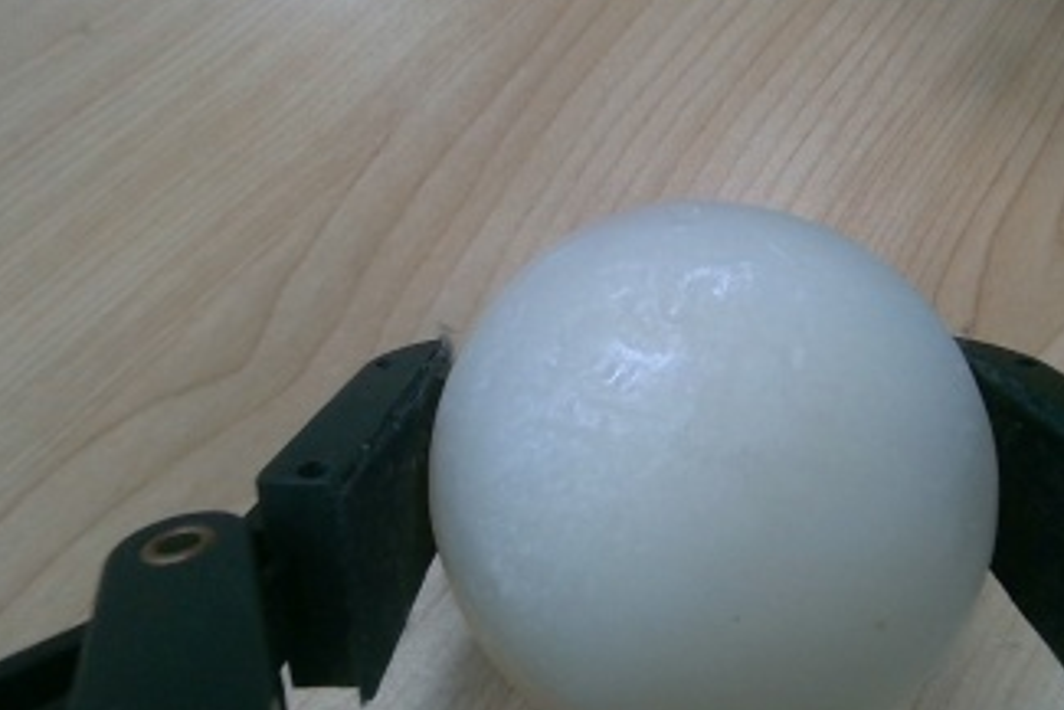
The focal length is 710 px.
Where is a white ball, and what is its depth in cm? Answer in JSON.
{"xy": [715, 469], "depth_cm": 6.7}
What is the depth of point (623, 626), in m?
0.065
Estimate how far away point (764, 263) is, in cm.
7.7
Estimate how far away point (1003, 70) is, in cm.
16.0
